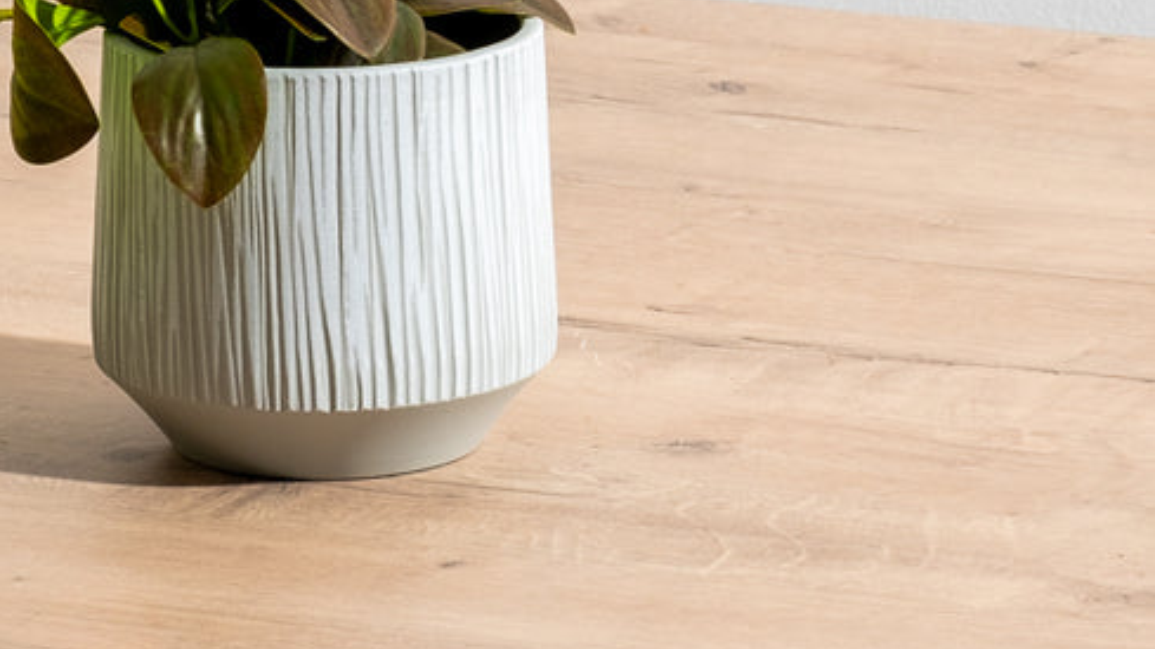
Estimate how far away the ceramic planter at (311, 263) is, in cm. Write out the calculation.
Endpoints: (91, 249), (556, 249)
Physical size ≈ 13.5 cm
Size in the image = 556 − 91 = 465 px
Focal length ≈ 6020 px
Distance = focal length × physical size ÷ size in the image = 6020 × 13.5 ÷ 465 = 174.8 cm
